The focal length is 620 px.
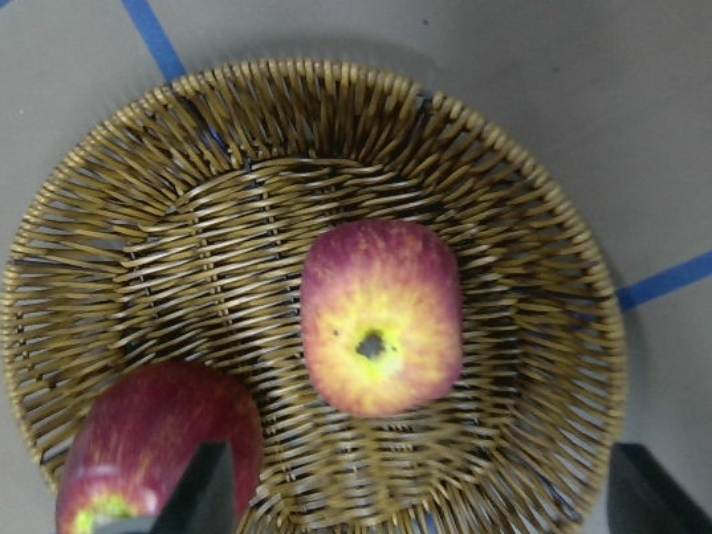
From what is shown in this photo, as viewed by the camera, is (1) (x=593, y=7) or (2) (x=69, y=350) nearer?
(1) (x=593, y=7)

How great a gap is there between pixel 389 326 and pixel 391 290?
1.2 cm

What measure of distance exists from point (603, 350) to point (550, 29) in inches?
5.10

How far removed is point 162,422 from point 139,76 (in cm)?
14.4

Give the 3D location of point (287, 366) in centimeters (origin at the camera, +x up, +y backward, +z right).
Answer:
(-4.6, -28.6, -3.2)

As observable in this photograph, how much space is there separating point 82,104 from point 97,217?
52 mm

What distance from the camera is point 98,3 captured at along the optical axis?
255 mm

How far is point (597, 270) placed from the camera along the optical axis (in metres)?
0.234

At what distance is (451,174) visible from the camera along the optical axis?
247 millimetres

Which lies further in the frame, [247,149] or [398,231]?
[247,149]

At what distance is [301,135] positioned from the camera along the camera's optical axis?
247mm

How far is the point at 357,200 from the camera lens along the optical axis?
262 millimetres

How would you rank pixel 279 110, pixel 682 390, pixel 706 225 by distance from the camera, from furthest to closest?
pixel 682 390
pixel 706 225
pixel 279 110

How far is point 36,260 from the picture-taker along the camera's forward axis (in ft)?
0.846

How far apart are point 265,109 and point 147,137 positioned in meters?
0.047

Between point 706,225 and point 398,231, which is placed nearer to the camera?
point 398,231

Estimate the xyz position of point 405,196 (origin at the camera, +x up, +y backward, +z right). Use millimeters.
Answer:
(29, -258, 20)

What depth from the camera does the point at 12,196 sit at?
28.5 centimetres

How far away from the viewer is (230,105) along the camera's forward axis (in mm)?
231

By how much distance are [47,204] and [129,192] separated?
0.102ft

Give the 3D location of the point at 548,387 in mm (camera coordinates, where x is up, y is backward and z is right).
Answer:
(-53, -273, 85)

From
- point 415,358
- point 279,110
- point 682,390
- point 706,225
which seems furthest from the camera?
point 682,390

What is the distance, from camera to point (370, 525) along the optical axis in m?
0.305
